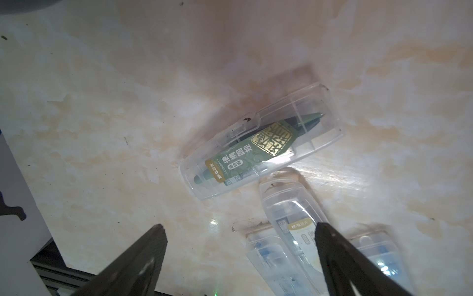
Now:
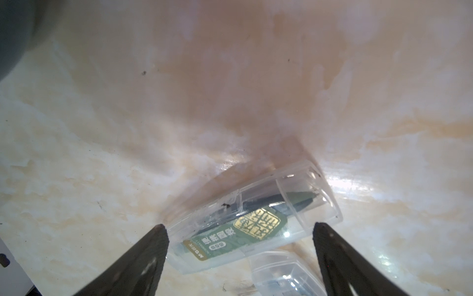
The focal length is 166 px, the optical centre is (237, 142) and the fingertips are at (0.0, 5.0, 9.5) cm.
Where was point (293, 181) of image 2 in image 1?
[305, 102]
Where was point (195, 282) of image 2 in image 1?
[207, 223]
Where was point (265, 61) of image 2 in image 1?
out of view
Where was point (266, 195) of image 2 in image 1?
[281, 115]
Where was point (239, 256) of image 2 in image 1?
[253, 177]
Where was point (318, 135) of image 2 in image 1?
[327, 63]
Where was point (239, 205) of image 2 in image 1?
[257, 123]
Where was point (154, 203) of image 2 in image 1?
[177, 137]
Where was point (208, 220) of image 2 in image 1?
[229, 137]
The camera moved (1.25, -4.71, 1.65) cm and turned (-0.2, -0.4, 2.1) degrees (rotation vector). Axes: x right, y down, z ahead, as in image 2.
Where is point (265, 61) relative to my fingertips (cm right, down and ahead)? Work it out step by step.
Match in image 1: out of view, so can't triangulate
Depth by eye: about 7.9 cm
Right of the camera: about 1.3 cm
Down from the camera: about -3.6 cm
Offset = (right, down, depth) - fingertips = (1.3, -3.6, 7.9) - (0.0, 5.0, 9.5) = (1.3, -8.6, -1.6) cm
Would closing now pinch that exact spot? no
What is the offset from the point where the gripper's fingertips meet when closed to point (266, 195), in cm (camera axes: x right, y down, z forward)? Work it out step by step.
Match in image 1: (281, 115)
Lens distortion: small
Corrected for the turn = (281, 115) rotated by (0.2, 0.4, -2.1) degrees = (281, 113)
Parallax in y = 113 - 195 = -82 px
Pixels from centre = 113 - 142 = -29 px
Depth = (focal length * move down - pixels from centre * move ahead) / parallax = (166 * (-4.71) - (-29) * 1.65) / (-82) = (-781.86 - (-47.85)) / (-82) = -734.01 / (-82) = 9.0 cm
Right of the camera: about 1.6 cm
Down from the camera: about 2.7 cm
Offset = (right, down, depth) - fingertips = (1.6, 2.7, 9.0) - (0.0, 5.0, 9.5) = (1.6, -2.3, -0.5) cm
Would closing now pinch that exact spot? no
